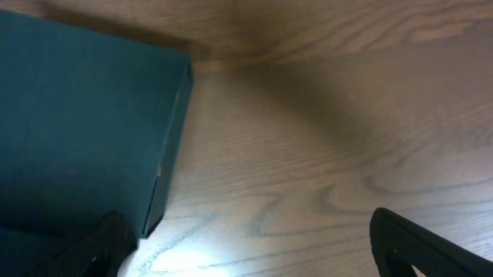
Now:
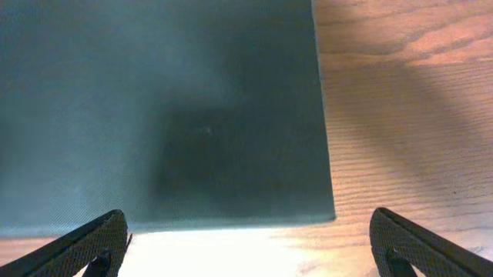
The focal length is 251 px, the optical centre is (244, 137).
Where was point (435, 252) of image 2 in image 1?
on the gripper
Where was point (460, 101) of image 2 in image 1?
[311, 86]
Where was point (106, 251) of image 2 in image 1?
on the gripper
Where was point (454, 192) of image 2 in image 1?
[312, 150]
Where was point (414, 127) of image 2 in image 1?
[280, 108]
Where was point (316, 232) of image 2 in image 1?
[216, 190]
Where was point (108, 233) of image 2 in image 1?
on the gripper
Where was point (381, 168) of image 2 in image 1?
[259, 140]
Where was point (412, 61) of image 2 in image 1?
[275, 61]
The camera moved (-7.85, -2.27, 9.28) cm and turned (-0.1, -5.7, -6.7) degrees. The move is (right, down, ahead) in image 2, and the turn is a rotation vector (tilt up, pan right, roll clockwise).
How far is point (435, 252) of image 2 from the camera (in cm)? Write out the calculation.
Match in image 1: it moves with the camera, so can't triangulate
Depth by eye ≈ 6.2 cm
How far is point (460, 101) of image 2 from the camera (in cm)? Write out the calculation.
Match in image 1: (311, 86)
Lens distortion: small
Corrected for the turn = (311, 86) rotated by (0.1, 5.7, 6.7) degrees = (344, 94)
Parallax in x = 344 − 460 = -116 px
Pixels from centre = 344 − 244 = 100 px
Depth = (focal length × move right − pixels from centre × move ahead) ÷ parallax = (251 × (-7.85) − 100 × 9.28) ÷ (-116) = (-1970.35 − 928) ÷ (-116) = -2898.35 ÷ (-116) = 25.0 cm
